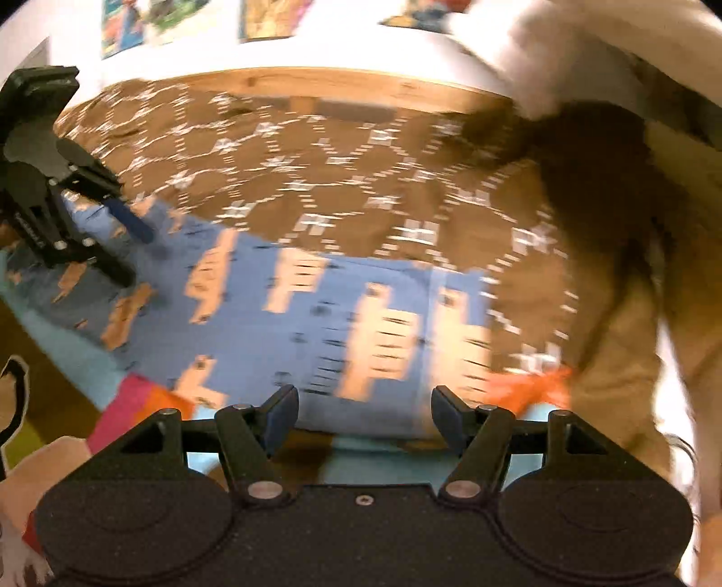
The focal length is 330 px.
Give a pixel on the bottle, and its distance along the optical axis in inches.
No bottle in this image.
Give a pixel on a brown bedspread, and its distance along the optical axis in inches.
[342, 180], 15.2 inches
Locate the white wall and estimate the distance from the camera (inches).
[315, 52], 18.7 inches
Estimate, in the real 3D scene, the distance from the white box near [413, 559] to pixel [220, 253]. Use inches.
No white box in view.
